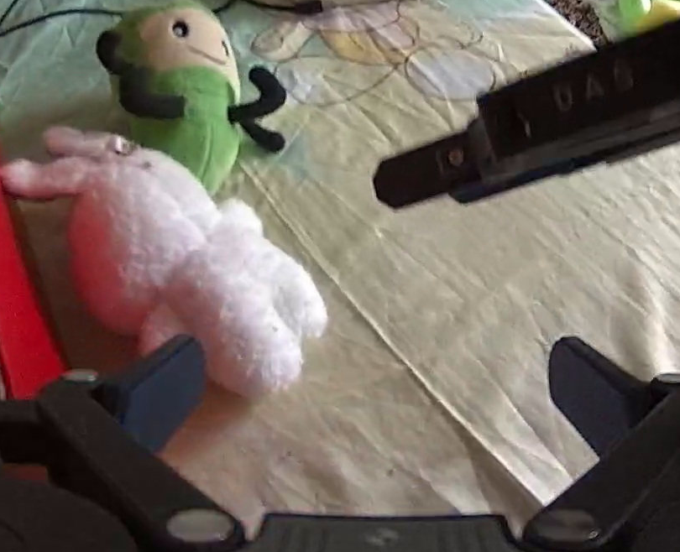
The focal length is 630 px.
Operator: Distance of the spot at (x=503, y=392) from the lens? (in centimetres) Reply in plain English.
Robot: The range from the camera to the spot at (x=503, y=392) is 28.0 centimetres.
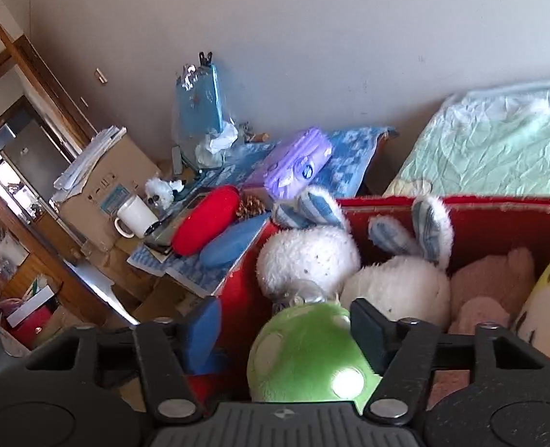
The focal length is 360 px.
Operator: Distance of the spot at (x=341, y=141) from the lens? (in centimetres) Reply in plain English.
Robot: The range from the camera to the spot at (x=341, y=141) is 66.7 centimetres.
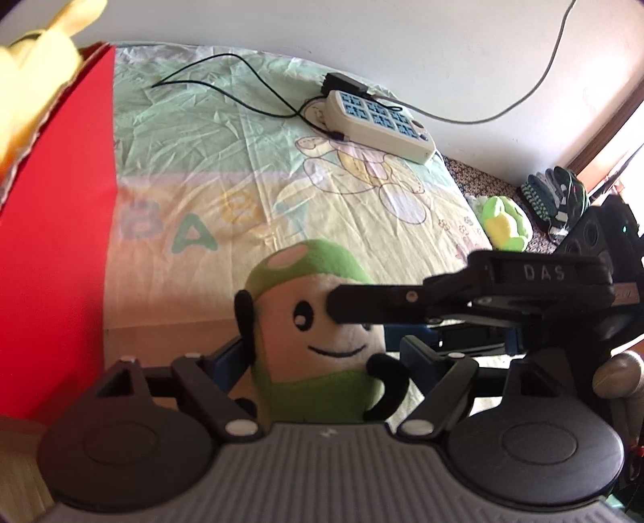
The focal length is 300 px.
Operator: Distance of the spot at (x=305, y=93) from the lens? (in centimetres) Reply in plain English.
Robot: The range from the camera to the spot at (x=305, y=93) is 41.0 centimetres.
